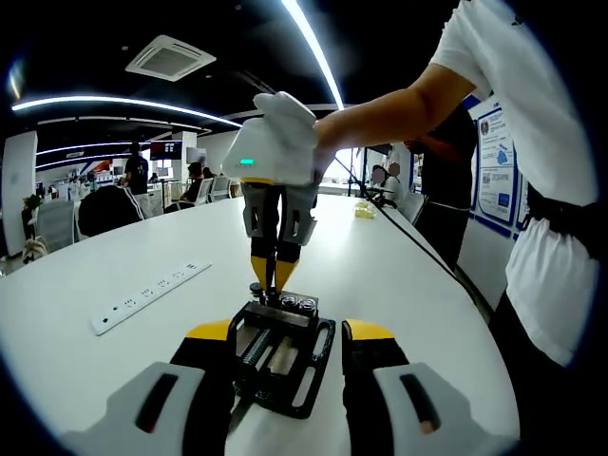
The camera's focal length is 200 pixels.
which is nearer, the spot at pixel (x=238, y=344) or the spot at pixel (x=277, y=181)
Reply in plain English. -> From the camera's viewpoint, the closer of the spot at pixel (x=238, y=344) and the spot at pixel (x=277, y=181) is the spot at pixel (x=277, y=181).
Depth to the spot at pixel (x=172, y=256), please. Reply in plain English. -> The spot at pixel (x=172, y=256) lies at roughly 43.0 centimetres from the camera.
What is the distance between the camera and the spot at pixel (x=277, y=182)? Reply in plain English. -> Along the camera's viewing axis, the spot at pixel (x=277, y=182) is 16.2 centimetres out.
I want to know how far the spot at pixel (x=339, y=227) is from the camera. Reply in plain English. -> From the lens, the spot at pixel (x=339, y=227) is about 77.2 centimetres away.
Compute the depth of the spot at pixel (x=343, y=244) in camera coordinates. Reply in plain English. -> Judging by eye, the spot at pixel (x=343, y=244) is 58.1 centimetres from the camera.
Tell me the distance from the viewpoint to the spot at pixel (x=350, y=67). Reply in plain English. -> The camera sees the spot at pixel (x=350, y=67) at a depth of 255.4 centimetres.
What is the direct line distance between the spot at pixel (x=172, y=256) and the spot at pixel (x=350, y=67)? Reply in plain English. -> From the spot at pixel (x=172, y=256) to the spot at pixel (x=350, y=67) it is 383.6 centimetres.
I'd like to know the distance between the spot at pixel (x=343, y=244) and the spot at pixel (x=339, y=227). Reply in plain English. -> Measured point to point, the spot at pixel (x=343, y=244) and the spot at pixel (x=339, y=227) are 20.1 centimetres apart.
